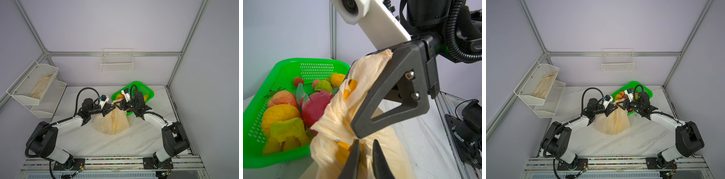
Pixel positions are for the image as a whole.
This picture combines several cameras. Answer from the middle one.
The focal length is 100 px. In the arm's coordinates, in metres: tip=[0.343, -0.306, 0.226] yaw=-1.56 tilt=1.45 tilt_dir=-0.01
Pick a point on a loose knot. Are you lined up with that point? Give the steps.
Loose knot: pixel (335, 120)
Going straight down, the gripper lands at: (366, 146)
Error right in the picture ≈ -0.030 m
Error up in the picture ≈ 0.005 m
Picture right, in the arm's axes = (cos(yaw), sin(yaw)) = (cos(-1.56), sin(-1.56)) = (0.011, -1.000)
Picture up, in the arm's axes = (-sin(yaw), cos(yaw)) = (1.000, 0.011)
Move = error right × picture right + error up × picture up = -0.030 × (0.011, -1.000) + 0.005 × (1.000, 0.011) = (0.005, 0.030) m
Target = tip + move = (0.343, -0.306) + (0.005, 0.030) = (0.348, -0.276) m
Length of the move = √(0.005² + 0.030²) = 0.030 m
Lined up (within 0.02 m)? 0.030 ≥ 0.02, so no
